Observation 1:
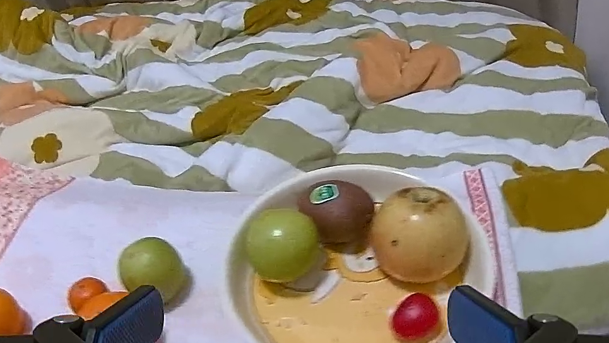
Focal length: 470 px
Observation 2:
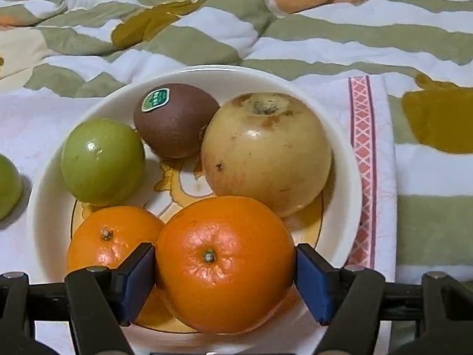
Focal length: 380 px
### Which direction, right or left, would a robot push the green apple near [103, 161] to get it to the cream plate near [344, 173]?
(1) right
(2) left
(1)

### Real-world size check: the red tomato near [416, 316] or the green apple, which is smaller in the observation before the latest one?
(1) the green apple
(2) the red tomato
(2)

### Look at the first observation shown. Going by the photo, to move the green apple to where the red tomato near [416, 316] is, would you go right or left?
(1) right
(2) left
(1)

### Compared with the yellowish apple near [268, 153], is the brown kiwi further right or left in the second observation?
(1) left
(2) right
(1)

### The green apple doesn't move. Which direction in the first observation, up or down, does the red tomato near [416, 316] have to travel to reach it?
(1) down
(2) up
(2)

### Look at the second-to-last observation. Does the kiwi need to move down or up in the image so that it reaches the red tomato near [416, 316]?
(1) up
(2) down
(2)

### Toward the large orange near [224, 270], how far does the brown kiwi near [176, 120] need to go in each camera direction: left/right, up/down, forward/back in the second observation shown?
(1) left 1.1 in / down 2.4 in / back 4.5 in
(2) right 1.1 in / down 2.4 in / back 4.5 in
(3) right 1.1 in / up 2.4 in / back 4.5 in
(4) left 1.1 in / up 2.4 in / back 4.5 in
(2)

